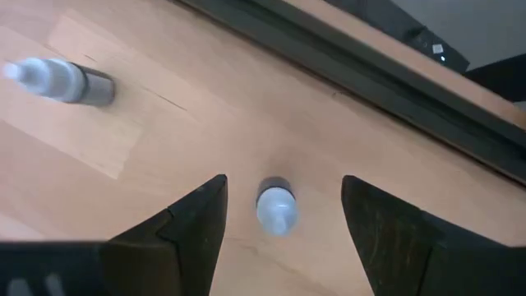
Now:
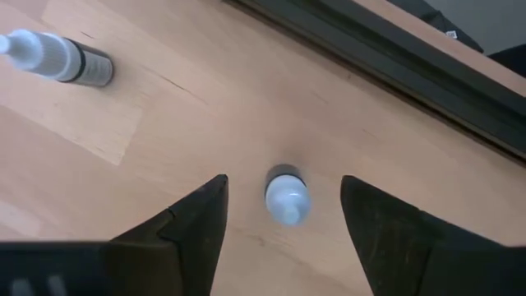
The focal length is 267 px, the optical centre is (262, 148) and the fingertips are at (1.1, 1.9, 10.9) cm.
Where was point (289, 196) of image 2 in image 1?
[278, 207]
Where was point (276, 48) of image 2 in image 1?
[268, 70]
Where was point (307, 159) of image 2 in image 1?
[297, 172]
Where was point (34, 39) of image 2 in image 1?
[44, 66]
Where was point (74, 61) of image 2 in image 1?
[78, 84]
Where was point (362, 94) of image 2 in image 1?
[348, 111]
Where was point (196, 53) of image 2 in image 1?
[192, 74]
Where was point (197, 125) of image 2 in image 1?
[192, 140]
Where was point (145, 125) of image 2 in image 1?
[143, 141]
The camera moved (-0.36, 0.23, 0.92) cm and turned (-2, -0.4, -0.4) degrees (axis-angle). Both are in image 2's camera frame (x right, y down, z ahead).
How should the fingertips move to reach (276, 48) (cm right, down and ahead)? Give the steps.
In image 1: (268, 70)
Lens distortion: small, but the shift is too small to rely on once the turn is undone
Estimated depth ≈ 13.1 cm
Right of the camera = (x - centre x) × depth / focal length = (276 - 262) × 13.1 / 267 = 0.7 cm
Down from the camera = (y - centre y) × depth / focal length = (48 - 148) × 13.1 / 267 = -4.9 cm
Offset = (right, down, depth) - fingertips = (0.7, -4.9, 13.1) - (1.1, 1.9, 10.9) = (-0.4, -6.8, 2.2) cm
Between the fingers? no
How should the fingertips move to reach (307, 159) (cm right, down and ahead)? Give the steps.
In image 1: (297, 172)
Lens distortion: small
With the camera's turn undone = (297, 172) rotated by (2, 0.4, 0.4) degrees = (299, 163)
Shift in x = 299 - 307 = -8 px, too small to triangulate
Estimated depth ≈ 13.7 cm
Right of the camera = (x - centre x) × depth / focal length = (307 - 262) × 13.7 / 267 = 2.3 cm
Down from the camera = (y - centre y) × depth / focal length = (159 - 148) × 13.7 / 267 = 0.6 cm
Offset = (right, down, depth) - fingertips = (2.3, 0.6, 13.7) - (1.1, 1.9, 10.9) = (1.2, -1.3, 2.8) cm
Between the fingers? no
